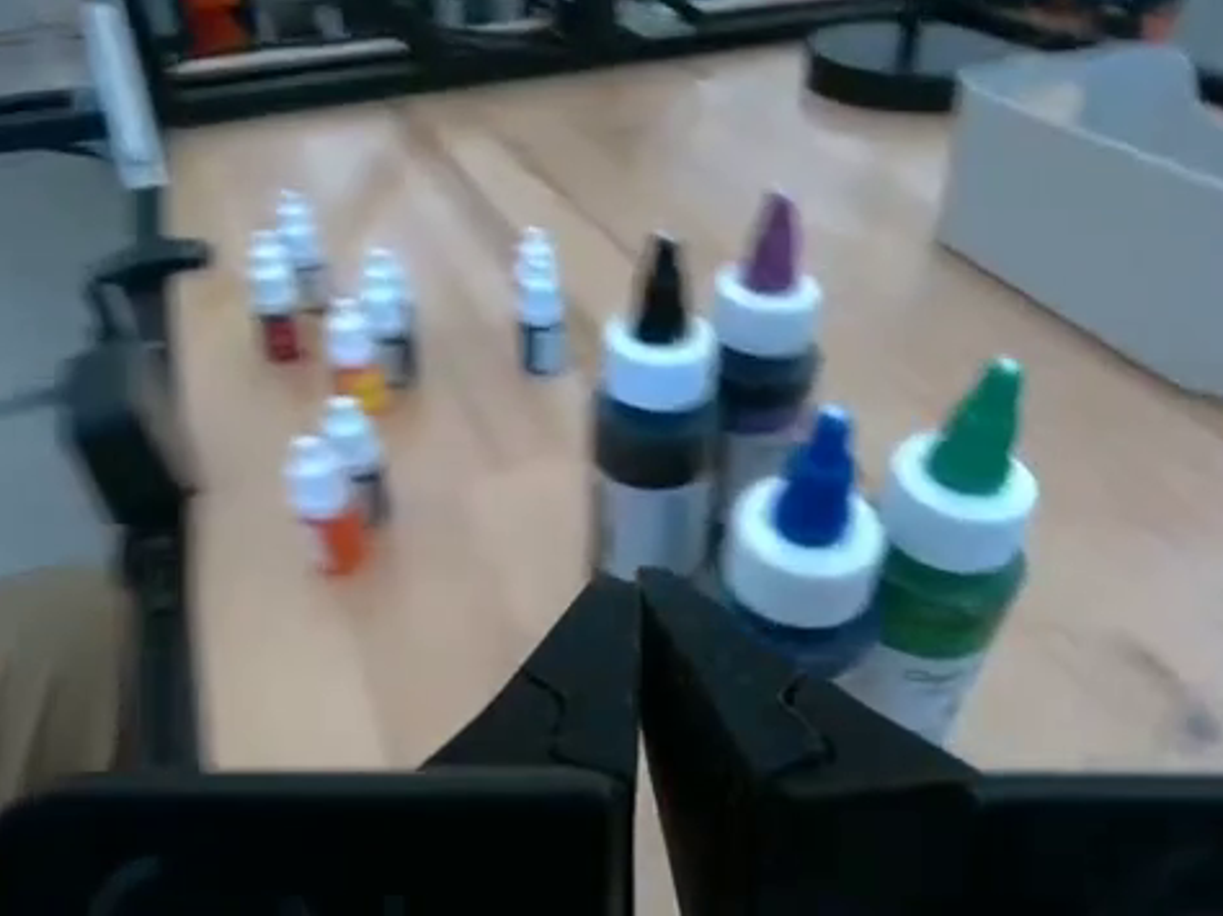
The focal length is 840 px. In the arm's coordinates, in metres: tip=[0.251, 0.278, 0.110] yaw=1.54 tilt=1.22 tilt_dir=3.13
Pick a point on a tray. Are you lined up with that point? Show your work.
Tray: pixel (1170, 207)
Spot straight below the gripper: below the picture
Offset right in the picture: about 0.223 m
Offset up in the picture: about 0.233 m
Picture right, in the arm's axes = (cos(yaw), sin(yaw)) = (cos(1.54), sin(1.54)) = (0.031, 1.000)
Picture up, in the arm's axes = (-sin(yaw), cos(yaw)) = (-1.000, 0.031)
Move = offset right * picture right + offset up * picture up = 0.223 * (0.031, 1.000) + 0.233 * (-1.000, 0.031) = (-0.226, 0.230) m
New position = tip + move = (0.251, 0.278) + (-0.226, 0.230) = (0.025, 0.508) m
Length of the move = sqrt((-0.226)^2 + 0.230^2) = 0.322 m
Lined up (within 0.02 m)? 0.322 >= 0.02, so no
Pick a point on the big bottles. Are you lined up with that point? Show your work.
Big bottles: pixel (795, 514)
Spot straight below the gripper: below the picture
Offset right in the picture: about 0.032 m
Offset up in the picture: about 0.035 m
Picture right, in the arm's axes = (cos(yaw), sin(yaw)) = (cos(1.54), sin(1.54)) = (0.031, 1.000)
Picture up, in the arm's axes = (-sin(yaw), cos(yaw)) = (-1.000, 0.031)
Move = offset right * picture right + offset up * picture up = 0.032 * (0.031, 1.000) + 0.035 * (-1.000, 0.031) = (-0.034, 0.033) m
New position = tip + move = (0.251, 0.278) + (-0.034, 0.033) = (0.217, 0.311) m
Length of the move = sqrt((-0.034)^2 + 0.033^2) = 0.047 m
Lined up (within 0.02 m)? 0.047 >= 0.02, so no
